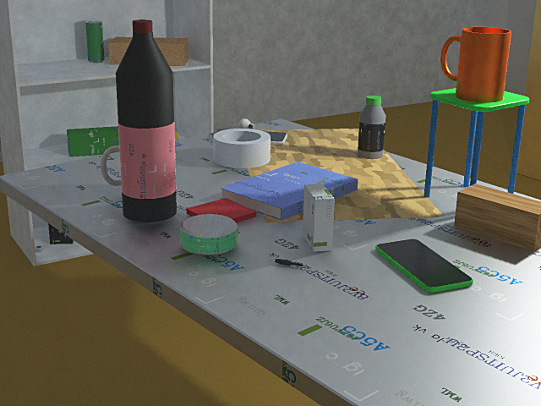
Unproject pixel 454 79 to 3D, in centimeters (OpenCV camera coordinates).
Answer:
(30.9, -20.7, 133.3)

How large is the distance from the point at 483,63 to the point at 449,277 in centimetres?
38.2

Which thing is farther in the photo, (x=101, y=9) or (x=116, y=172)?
(x=101, y=9)

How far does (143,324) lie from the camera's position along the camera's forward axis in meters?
2.170

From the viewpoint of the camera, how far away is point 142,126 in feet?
3.984

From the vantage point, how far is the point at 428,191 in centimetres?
139.6

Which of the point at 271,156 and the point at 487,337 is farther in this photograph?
the point at 271,156

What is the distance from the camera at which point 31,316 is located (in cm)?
219.9

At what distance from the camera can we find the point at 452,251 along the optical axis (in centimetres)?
118.4

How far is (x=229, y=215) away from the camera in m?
1.281

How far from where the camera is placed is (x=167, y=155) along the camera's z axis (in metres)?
1.250

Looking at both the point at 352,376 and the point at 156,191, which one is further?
the point at 156,191

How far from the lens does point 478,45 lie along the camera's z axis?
1255 millimetres

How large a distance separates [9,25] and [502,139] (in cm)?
254.4

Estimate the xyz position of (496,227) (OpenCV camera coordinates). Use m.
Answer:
(0.349, 0.038, 1.225)

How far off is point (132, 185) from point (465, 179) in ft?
1.996

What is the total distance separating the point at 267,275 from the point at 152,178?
0.272 m
